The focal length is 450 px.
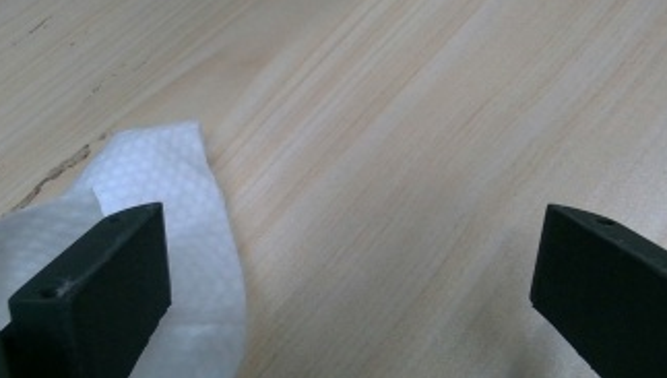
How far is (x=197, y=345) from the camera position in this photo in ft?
0.322

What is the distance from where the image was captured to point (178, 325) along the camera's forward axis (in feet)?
0.315

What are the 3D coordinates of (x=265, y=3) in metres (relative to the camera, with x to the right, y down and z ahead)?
(-0.028, -0.076, 0.183)

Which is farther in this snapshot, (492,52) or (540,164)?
(492,52)

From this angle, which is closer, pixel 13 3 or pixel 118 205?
pixel 118 205

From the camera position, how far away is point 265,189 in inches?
5.54

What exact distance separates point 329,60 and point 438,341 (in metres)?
0.102

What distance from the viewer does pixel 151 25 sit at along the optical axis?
186 mm

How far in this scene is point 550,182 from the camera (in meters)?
0.131

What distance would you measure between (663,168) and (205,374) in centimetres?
13.6

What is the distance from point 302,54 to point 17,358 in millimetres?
134

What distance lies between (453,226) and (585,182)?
0.131 feet

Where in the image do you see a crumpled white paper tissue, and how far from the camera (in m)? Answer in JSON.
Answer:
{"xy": [205, 271], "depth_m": 0.111}

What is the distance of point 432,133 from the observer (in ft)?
0.470

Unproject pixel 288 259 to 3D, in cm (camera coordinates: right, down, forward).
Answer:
(-1.3, 2.0, 12.9)

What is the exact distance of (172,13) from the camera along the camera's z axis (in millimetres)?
188

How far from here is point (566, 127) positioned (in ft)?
0.459

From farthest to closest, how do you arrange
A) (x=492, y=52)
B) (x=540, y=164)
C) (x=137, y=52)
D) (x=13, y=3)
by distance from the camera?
(x=13, y=3) > (x=137, y=52) > (x=492, y=52) > (x=540, y=164)
